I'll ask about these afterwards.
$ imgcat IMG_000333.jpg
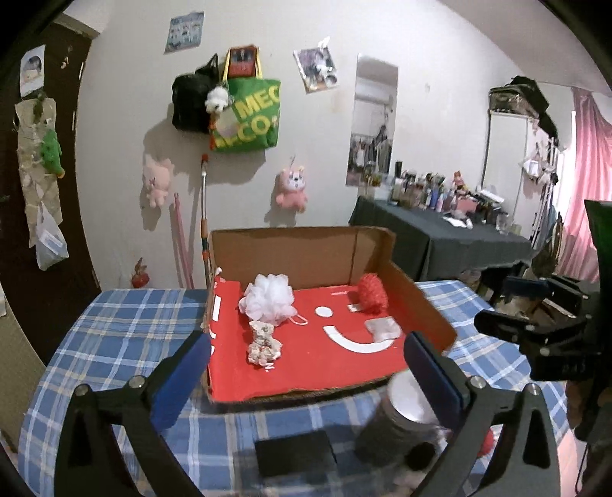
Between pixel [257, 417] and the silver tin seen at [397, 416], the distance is 17.3 cm.
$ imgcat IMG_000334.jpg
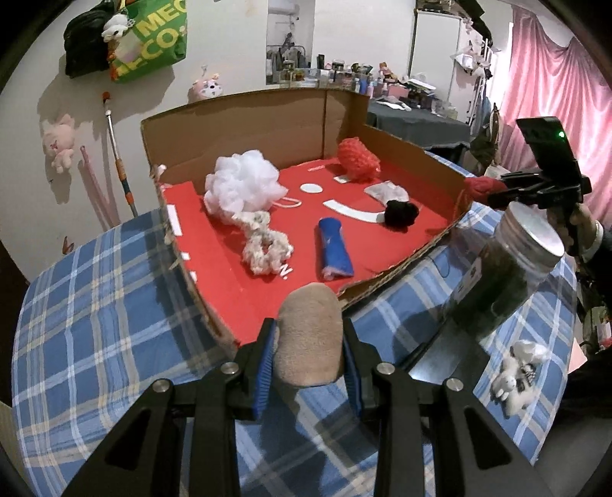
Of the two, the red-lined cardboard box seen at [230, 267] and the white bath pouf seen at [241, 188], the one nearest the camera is the red-lined cardboard box.
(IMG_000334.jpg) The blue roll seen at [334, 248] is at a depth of 22.0 cm.
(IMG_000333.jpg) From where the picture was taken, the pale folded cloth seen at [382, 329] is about 38.3 cm away.
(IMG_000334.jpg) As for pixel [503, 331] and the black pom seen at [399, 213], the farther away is the black pom seen at [399, 213].
